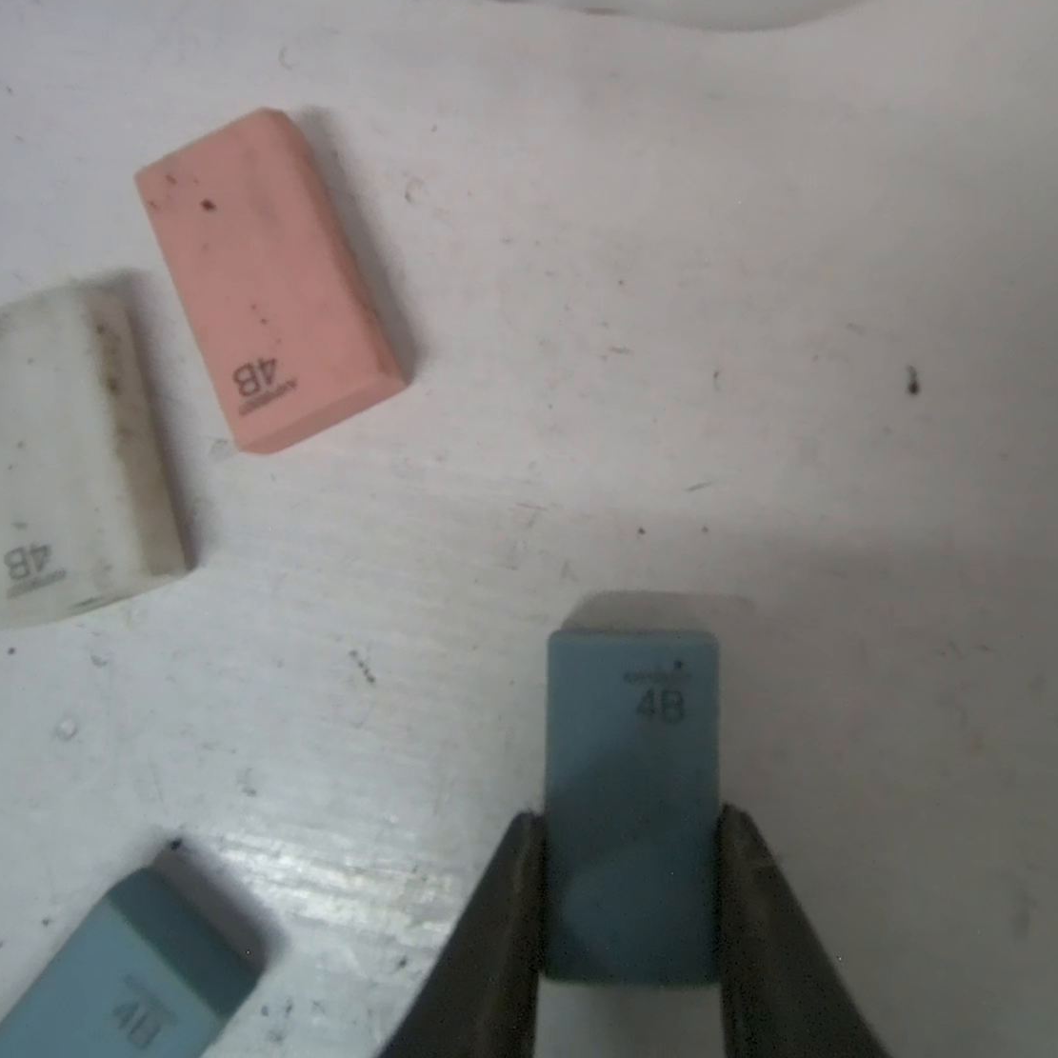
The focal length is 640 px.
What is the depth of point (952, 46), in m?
0.105
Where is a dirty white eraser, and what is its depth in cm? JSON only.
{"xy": [67, 449], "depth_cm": 9.5}
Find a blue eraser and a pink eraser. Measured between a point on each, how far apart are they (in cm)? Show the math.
Blue eraser: at (630, 735), depth ≈ 9.1 cm
Pink eraser: at (274, 280), depth ≈ 9.6 cm
Gap in the image plane ≈ 8.1 cm
Depth gap = 9.6 - 9.1 = 0.5 cm
Straight-line distance = √(gap in the image plane² + depth gap²) = √(8.1² + 0.5²) = 8.1 cm
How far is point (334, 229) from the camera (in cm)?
9.9
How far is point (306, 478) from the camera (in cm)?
10.3
